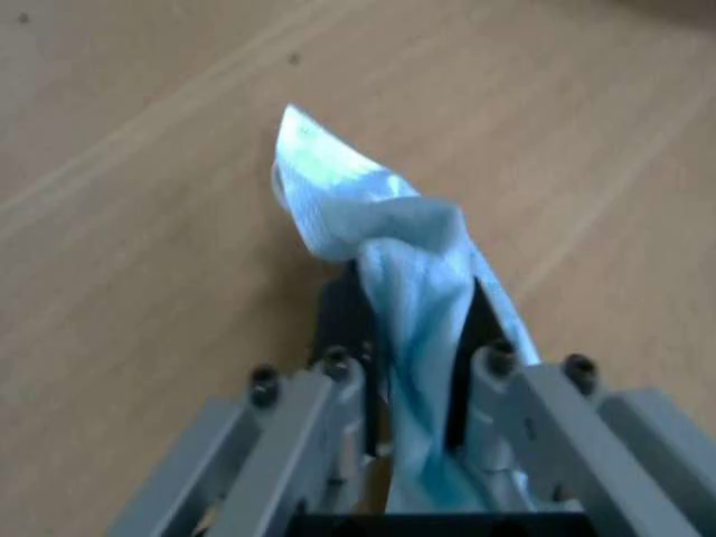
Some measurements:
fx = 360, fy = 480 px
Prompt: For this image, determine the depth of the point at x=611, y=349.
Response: approximately 13.4 cm

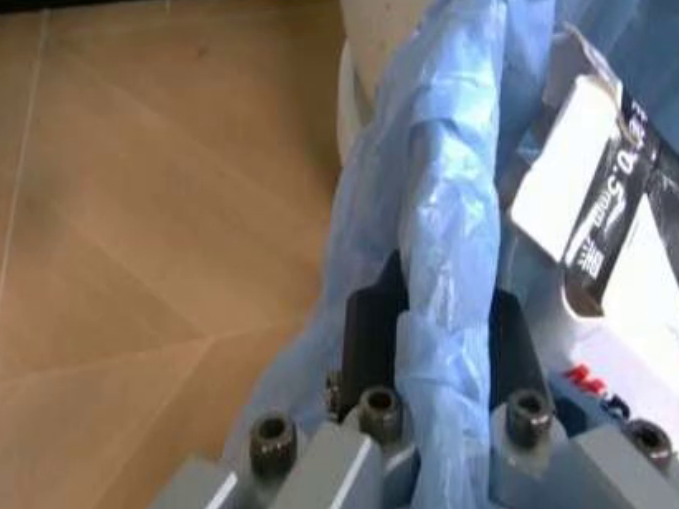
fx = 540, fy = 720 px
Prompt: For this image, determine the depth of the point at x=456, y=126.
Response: approximately 10.1 cm

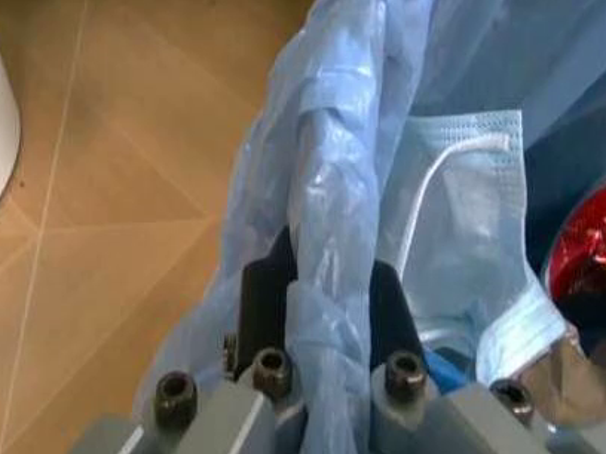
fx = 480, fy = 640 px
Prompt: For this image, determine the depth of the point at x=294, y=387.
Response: approximately 9.3 cm

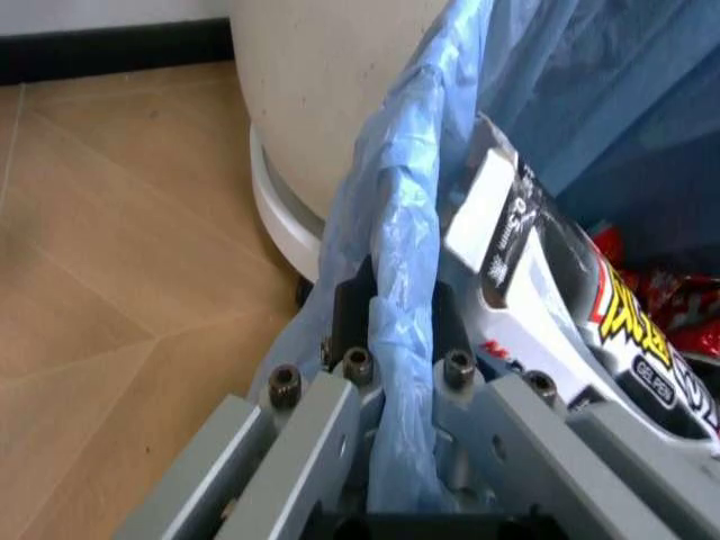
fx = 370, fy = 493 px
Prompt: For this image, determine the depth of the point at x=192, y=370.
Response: approximately 44.9 cm

